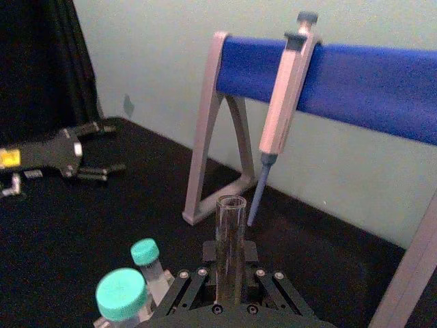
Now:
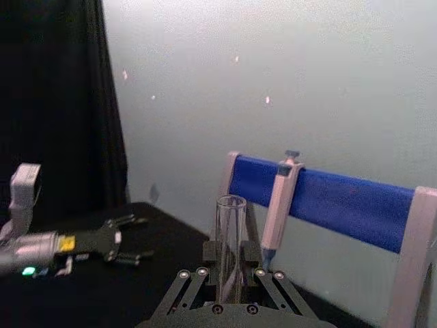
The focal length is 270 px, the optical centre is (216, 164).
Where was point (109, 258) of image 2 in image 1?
[68, 174]
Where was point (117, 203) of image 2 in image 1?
[88, 119]
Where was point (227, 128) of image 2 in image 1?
[211, 9]
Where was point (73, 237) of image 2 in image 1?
[18, 150]
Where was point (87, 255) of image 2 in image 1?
[38, 171]
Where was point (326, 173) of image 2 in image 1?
[356, 47]
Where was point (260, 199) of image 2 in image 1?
[257, 93]
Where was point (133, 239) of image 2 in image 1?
[106, 156]
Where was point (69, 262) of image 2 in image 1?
[15, 180]
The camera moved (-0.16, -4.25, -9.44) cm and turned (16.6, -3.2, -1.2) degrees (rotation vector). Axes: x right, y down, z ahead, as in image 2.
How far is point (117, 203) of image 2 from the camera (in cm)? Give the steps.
Same point in image 1: (88, 119)
Lens distortion: small
Without the rotation = (88, 119) rotated by (-16.6, 3.2, 1.2) degrees = (107, 196)
Parallax in x = 107 - 117 = -10 px
Pixels from centre = 107 - 216 = -109 px
Depth = (focal length * move right - pixels from centre * move ahead) / parallax = (270 * (-0.16) - (-109) * (-9.44)) / (-10) = (-43.2 - 1028.96) / (-10) = -1072.16 / (-10) = 107.2 cm
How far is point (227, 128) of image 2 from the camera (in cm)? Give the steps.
Same point in image 1: (211, 9)
Lens distortion: small
Without the rotation = (211, 9) rotated by (-16.6, 3.2, 1.2) degrees = (228, 100)
Parallax in y = 100 - 128 = -28 px
Pixels from centre = 100 - 164 = -64 px
Depth = (focal length * move down - pixels from centre * move ahead) / parallax = (270 * (-4.25) - (-64) * (-9.44)) / (-28) = (-1147.5 - 604.16) / (-28) = -1751.66 / (-28) = 62.6 cm
